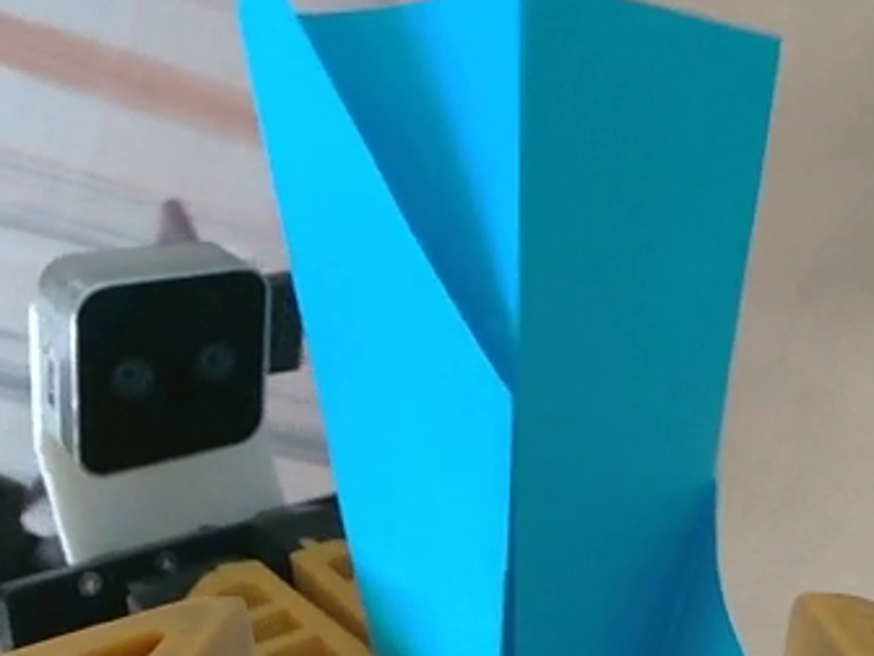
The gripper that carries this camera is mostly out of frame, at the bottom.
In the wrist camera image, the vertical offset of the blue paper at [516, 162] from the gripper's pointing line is 23 millimetres up.
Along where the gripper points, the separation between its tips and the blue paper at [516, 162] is 63 millimetres.
